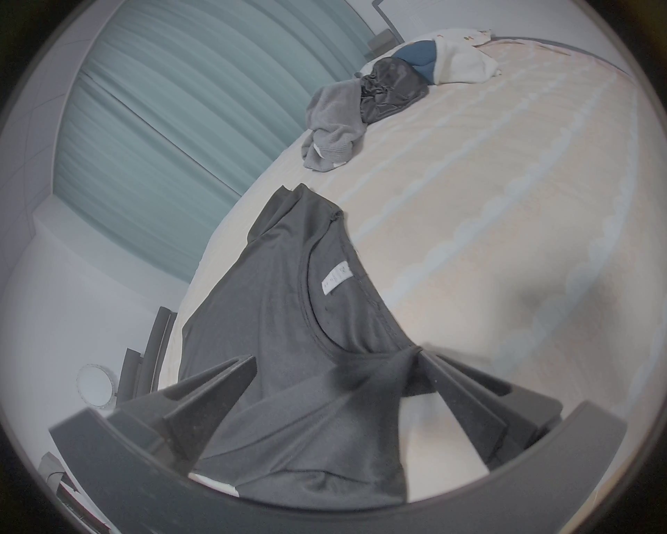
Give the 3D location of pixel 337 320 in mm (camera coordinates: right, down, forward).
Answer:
(3, 43, 143)

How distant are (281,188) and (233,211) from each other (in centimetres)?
85.2

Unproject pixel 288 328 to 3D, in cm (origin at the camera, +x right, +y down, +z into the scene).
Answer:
(-4.5, 6.1, 17.3)

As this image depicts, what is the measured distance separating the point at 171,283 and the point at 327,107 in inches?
110.80

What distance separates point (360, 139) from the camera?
1.019ft

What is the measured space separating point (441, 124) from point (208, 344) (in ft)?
1.752

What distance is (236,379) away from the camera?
7.0cm

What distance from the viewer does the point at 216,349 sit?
0.858ft

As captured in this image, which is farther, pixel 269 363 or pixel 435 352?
pixel 269 363

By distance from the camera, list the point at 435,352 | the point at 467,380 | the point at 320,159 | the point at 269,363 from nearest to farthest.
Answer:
the point at 467,380, the point at 435,352, the point at 269,363, the point at 320,159

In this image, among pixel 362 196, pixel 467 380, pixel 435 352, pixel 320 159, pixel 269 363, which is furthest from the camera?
pixel 320 159

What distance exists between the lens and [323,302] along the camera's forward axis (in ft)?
0.529

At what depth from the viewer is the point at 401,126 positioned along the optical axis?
24.1cm

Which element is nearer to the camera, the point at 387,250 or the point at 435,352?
the point at 435,352

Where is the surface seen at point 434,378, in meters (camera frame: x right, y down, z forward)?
(0.049, 0.053, 0.071)

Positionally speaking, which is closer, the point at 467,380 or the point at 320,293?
the point at 467,380

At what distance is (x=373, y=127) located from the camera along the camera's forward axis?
30.6 cm

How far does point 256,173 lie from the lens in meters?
1.328

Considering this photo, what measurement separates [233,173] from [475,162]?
1.657 meters

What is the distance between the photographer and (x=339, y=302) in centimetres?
14.9

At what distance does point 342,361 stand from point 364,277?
0.068 meters

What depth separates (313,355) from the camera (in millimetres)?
139

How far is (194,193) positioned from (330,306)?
1.845 meters
